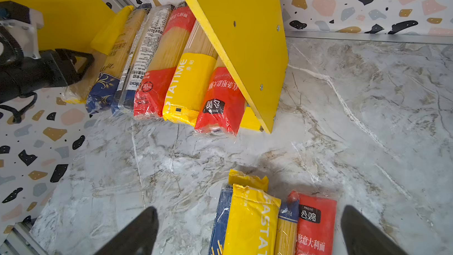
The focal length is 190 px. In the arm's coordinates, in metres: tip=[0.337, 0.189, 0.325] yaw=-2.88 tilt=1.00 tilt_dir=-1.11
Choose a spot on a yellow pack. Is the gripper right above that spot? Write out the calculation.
Yellow pack: at (253, 219)
Spot straight below the gripper: (295, 216)
Offset right in the picture ≈ -0.065 m
Offset up in the picture ≈ -0.003 m
Picture right, in the arm's axes = (cos(yaw), sin(yaw)) = (cos(-2.88), sin(-2.88)) = (-0.966, -0.259)
Picture up, in the arm's axes = (-sin(yaw), cos(yaw)) = (0.259, -0.966)
Move = offset right × picture right + offset up × picture up = -0.065 × (-0.966, -0.259) + (-0.003) × (0.259, -0.966) = (0.062, 0.020) m
Target = tip + move = (0.337, 0.189) + (0.062, 0.020) = (0.399, 0.209) m
Length of the move = √(0.062² + 0.020²) = 0.065 m
Lined up (within 0.02 m)? 0.065 ≥ 0.02, so no
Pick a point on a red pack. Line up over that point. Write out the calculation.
Red pack: at (221, 112)
Spot straight below the gripper: (295, 216)
Offset right in the picture ≈ -0.080 m
Offset up in the picture ≈ 0.127 m
Picture right, in the arm's axes = (cos(yaw), sin(yaw)) = (cos(-2.88), sin(-2.88)) = (-0.966, -0.259)
Picture up, in the arm's axes = (-sin(yaw), cos(yaw)) = (0.259, -0.966)
Move = offset right × picture right + offset up × picture up = -0.080 × (-0.966, -0.259) + 0.127 × (0.259, -0.966) = (0.110, -0.102) m
Target = tip + move = (0.337, 0.189) + (0.110, -0.102) = (0.447, 0.087) m
Length of the move = √(0.110² + (-0.102)²) = 0.150 m
Lined up already (within 0.02 m)? 0.150 ≥ 0.02, so no
